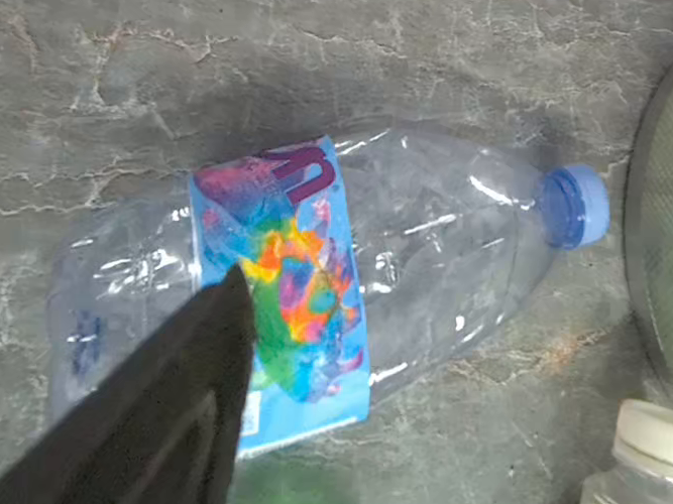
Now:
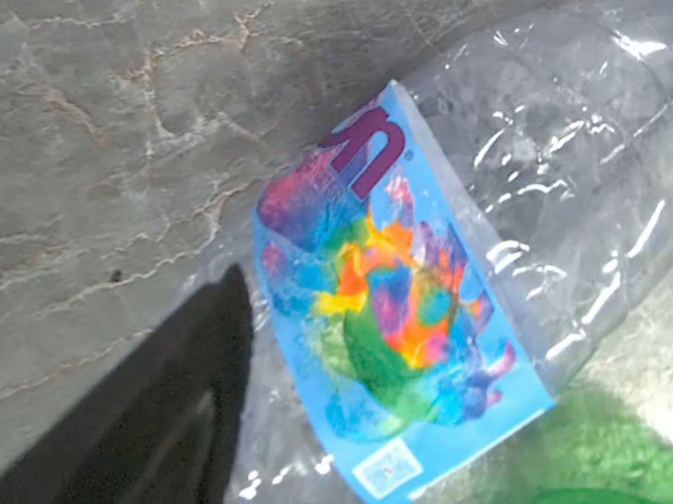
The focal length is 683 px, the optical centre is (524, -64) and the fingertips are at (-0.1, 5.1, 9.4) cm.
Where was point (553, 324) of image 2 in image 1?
[393, 352]
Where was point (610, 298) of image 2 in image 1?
[427, 359]
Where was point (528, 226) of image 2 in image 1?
[397, 274]
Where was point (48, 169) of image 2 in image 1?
out of view
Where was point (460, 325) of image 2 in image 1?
[335, 321]
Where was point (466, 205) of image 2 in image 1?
[360, 240]
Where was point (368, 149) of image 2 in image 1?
[306, 172]
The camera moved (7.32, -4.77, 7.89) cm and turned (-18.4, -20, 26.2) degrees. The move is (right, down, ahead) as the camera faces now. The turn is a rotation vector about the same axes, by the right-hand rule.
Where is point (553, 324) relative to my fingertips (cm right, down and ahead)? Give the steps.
Same point in image 1: (393, 352)
Lens distortion: small
With the camera's turn undone = (393, 352) rotated by (18.4, 20, -26.2) degrees = (762, 68)
Shift in y = 68 - 324 = -256 px
Pixels from centre = 68 - (-64) = 132 px
Depth = (focal length * move down - pixels from centre * move ahead) / shift = (683 * (-4.77) - 132 * 7.89) / (-256) = (-3257.91 - 1041.48) / (-256) = -4299.39 / (-256) = 16.8 cm
Right of the camera ~ 0.7 cm
Down from the camera ~ 8.9 cm
Offset = (right, down, depth) - fingertips = (0.7, 8.9, 16.8) - (-0.1, 5.1, 9.4) = (0.8, 3.8, 7.4) cm
Between the fingers? no
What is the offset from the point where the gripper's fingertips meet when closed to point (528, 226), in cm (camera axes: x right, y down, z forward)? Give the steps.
Same point in image 1: (397, 274)
Lens distortion: small
With the camera's turn undone = (397, 274) rotated by (18.4, 20, -26.2) degrees = (736, 8)
Shift in y = 8 - 226 = -218 px
Pixels from centre = 8 - (-64) = 72 px
Depth = (focal length * move down - pixels from centre * move ahead) / shift = (683 * (-4.77) - 72 * 7.89) / (-218) = (-3257.91 - 568.08) / (-218) = -3825.99 / (-218) = 17.6 cm
Right of the camera ~ 0.1 cm
Down from the camera ~ 7.0 cm
Offset = (right, down, depth) - fingertips = (0.1, 7.0, 17.6) - (-0.1, 5.1, 9.4) = (0.2, 1.9, 8.2) cm
Between the fingers? no
